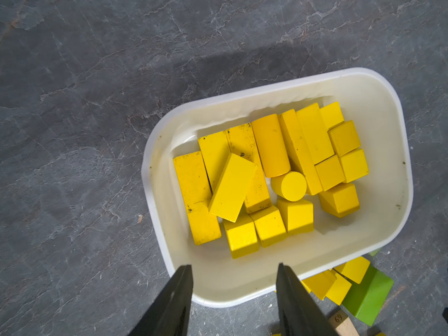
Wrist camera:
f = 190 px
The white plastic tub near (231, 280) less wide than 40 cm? yes
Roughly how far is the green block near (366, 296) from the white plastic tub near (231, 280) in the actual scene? 17.8 cm
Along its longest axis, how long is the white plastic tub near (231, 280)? 24.6 cm
